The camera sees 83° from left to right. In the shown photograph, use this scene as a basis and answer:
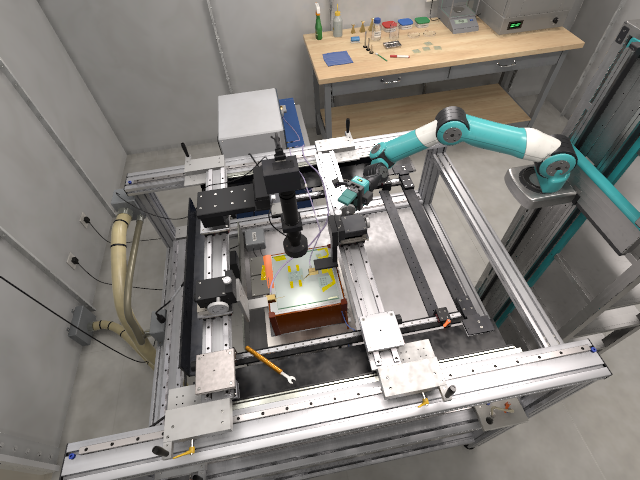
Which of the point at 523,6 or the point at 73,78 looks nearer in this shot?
the point at 523,6

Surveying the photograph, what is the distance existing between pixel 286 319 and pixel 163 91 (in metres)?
2.657

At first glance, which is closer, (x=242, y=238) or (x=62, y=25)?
(x=242, y=238)

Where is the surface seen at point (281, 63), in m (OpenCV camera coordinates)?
(-0.320, -1.467, 3.022)

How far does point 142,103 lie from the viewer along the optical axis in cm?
307.5

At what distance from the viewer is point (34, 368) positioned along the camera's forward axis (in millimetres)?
1854

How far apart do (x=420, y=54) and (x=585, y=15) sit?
1.726 metres

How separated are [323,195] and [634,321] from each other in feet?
4.624

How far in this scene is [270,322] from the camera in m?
1.294

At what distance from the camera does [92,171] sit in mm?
2752

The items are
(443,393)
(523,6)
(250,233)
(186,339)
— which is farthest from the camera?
(523,6)

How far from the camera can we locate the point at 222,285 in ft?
3.189

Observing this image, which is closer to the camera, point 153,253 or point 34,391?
point 34,391

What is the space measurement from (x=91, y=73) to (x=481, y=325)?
324.5cm

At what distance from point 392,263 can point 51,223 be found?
79.47 inches

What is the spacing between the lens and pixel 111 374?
2.154 metres

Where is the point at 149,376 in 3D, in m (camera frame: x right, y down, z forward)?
(-1.001, 0.802, 2.136)

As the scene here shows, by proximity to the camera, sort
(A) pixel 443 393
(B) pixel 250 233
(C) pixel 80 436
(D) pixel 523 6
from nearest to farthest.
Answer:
(A) pixel 443 393
(B) pixel 250 233
(C) pixel 80 436
(D) pixel 523 6

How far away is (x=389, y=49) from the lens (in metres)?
2.619

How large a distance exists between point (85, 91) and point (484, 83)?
3.510 meters

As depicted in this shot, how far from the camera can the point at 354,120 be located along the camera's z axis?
3.181 meters

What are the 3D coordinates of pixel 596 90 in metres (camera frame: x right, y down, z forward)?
(0.871, -0.471, 1.146)

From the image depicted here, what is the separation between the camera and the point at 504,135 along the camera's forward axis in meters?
1.096
